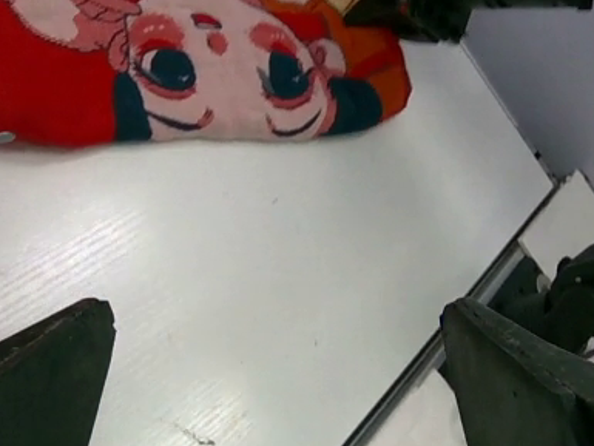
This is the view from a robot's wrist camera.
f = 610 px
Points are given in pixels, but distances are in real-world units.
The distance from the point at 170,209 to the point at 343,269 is 149 mm.
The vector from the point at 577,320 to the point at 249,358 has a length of 257 mm.
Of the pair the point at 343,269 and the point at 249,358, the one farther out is the point at 343,269.
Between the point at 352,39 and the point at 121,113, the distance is 253 mm.
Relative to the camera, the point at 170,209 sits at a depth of 418 mm.
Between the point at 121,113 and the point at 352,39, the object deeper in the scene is the point at 352,39.
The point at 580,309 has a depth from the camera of 461 mm.
